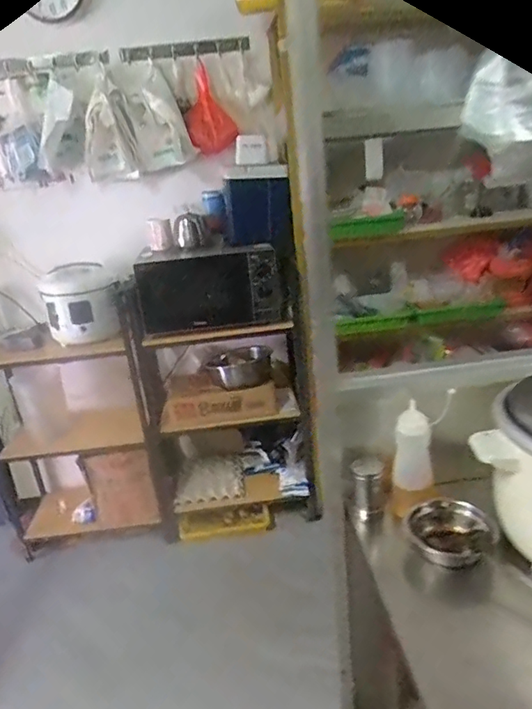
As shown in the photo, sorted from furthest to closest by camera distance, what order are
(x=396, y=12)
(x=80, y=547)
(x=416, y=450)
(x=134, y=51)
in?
1. (x=80, y=547)
2. (x=134, y=51)
3. (x=396, y=12)
4. (x=416, y=450)

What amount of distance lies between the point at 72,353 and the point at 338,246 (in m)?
1.050

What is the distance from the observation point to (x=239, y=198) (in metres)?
1.731

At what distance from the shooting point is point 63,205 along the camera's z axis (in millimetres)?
1940

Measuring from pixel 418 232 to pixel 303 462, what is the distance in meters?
1.169

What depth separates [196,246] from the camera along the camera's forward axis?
6.053ft

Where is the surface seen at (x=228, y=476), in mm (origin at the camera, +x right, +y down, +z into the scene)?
(-158, 515, 2241)

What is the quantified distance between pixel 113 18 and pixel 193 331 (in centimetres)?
106.4

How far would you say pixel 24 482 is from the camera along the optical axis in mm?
2311

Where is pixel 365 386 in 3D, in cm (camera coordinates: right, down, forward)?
(20.1, 6.6, 107.3)

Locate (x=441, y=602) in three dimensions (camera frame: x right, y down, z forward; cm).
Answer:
(30.0, 42.4, 90.7)

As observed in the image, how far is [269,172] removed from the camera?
1652mm

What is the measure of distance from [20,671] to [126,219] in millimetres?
1524

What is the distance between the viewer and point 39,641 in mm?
1763

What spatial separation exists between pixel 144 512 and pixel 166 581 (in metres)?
0.306

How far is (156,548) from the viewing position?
2.187 metres

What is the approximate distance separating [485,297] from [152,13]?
1.333 metres

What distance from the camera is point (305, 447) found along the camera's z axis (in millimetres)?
2153

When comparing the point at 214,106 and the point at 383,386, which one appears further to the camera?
the point at 214,106

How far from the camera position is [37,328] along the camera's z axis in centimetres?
195.3

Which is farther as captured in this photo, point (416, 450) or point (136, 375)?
point (136, 375)

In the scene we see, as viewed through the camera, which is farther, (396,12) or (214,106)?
(214,106)

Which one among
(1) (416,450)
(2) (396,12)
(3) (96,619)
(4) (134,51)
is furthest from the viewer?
(3) (96,619)
